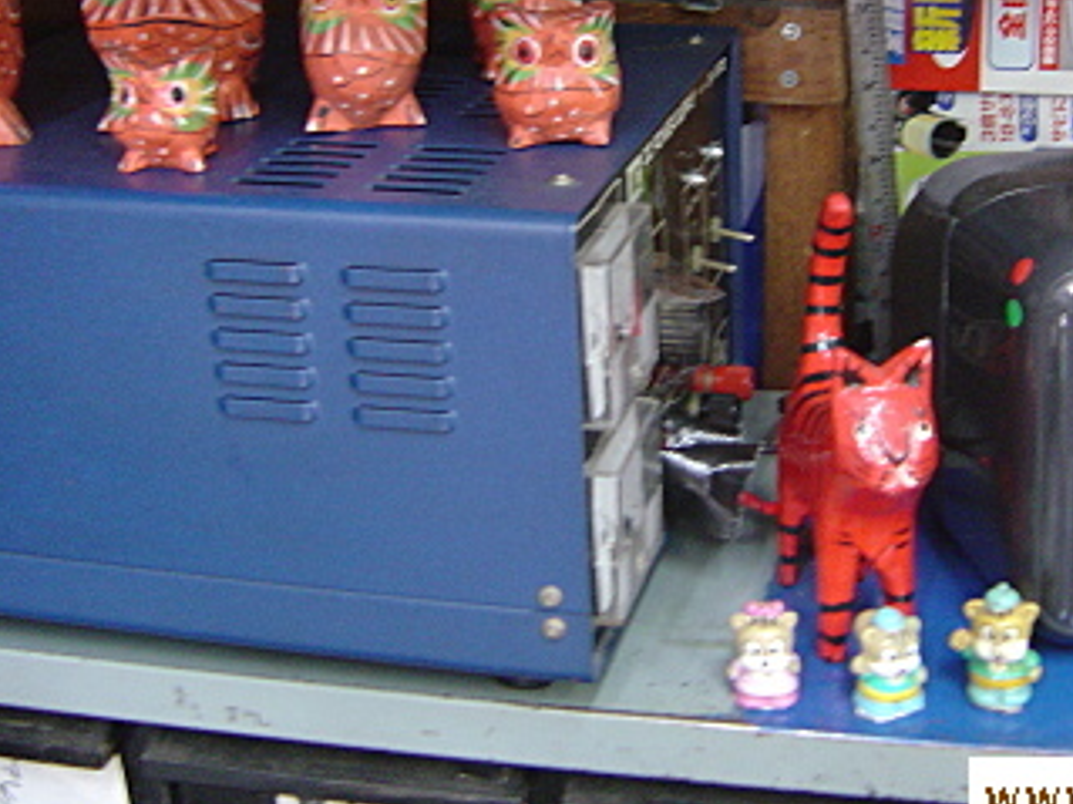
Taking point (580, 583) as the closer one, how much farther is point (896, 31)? ~271 millimetres
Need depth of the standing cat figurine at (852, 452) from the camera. ~1049 millimetres
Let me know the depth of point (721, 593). ~1160 millimetres
